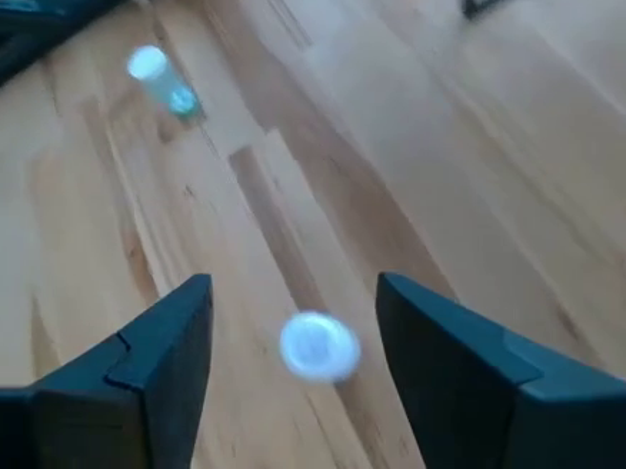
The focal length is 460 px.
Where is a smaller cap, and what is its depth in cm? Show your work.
Location: (320, 345)
Edges: (320, 313), (320, 381)
Span in the image = 381 − 313 = 68 px
Real span ≈ 3.3 cm
Depth = focal length × real span / span in the image = 460 × 3.3 / 68 = 22.3 cm
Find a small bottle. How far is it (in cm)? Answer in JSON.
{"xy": [152, 69], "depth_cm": 32.9}
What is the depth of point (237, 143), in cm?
35.2
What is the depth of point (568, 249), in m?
0.255
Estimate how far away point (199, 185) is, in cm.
35.2
